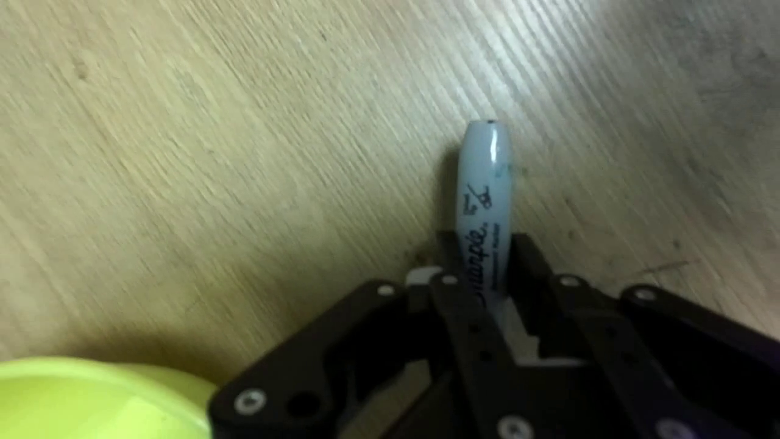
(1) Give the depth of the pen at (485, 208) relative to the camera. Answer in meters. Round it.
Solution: 0.15 meters.
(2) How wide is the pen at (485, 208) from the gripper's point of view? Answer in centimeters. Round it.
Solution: 2 centimeters.
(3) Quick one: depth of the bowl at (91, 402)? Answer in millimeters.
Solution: 213 millimeters.
